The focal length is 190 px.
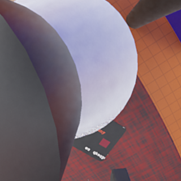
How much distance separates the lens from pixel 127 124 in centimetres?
20.8

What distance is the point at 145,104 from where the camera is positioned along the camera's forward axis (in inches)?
7.93

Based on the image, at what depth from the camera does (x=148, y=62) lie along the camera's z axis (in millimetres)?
976

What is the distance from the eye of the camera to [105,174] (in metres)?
0.227
